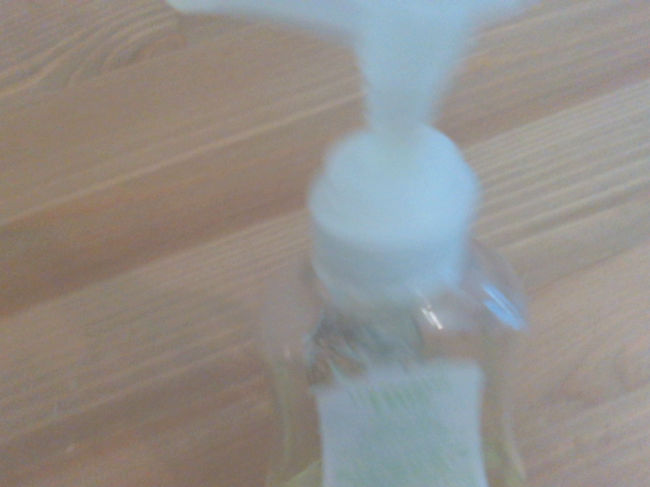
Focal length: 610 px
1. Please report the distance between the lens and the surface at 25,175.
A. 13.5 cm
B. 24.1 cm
B. 24.1 cm
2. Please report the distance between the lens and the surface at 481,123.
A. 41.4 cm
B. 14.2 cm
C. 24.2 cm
C. 24.2 cm
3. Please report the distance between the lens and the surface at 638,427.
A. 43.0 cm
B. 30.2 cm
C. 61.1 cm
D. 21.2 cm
D. 21.2 cm
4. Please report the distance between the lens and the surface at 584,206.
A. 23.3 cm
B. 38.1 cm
A. 23.3 cm
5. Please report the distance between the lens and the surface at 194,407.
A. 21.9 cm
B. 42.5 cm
A. 21.9 cm
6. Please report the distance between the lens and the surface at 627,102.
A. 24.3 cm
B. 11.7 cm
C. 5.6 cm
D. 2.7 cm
A. 24.3 cm
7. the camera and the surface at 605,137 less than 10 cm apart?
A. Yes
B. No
B. No
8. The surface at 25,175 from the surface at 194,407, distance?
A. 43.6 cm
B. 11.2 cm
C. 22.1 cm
B. 11.2 cm
